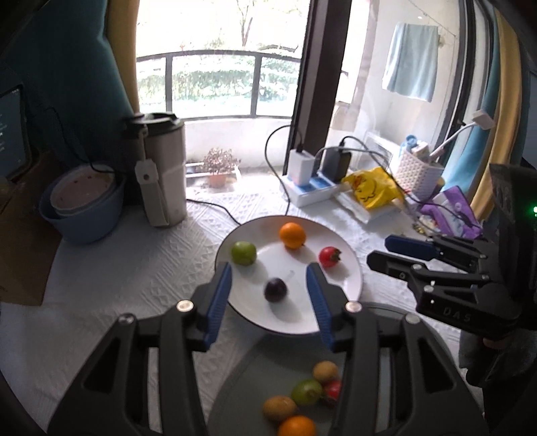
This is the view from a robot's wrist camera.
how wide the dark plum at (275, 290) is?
around 26 mm
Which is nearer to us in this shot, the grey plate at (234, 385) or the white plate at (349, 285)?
the grey plate
